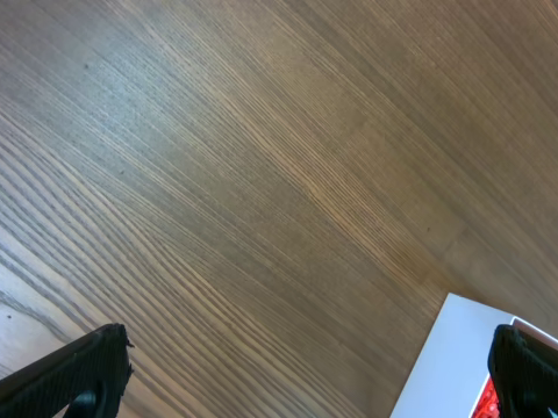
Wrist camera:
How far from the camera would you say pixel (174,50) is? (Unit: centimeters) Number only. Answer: 34.1
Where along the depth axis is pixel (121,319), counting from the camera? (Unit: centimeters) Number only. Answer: 33.4
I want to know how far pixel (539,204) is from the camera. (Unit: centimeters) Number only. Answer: 42.2
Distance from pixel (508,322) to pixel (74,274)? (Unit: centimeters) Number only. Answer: 37.3
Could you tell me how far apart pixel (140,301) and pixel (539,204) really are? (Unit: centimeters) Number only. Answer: 44.7
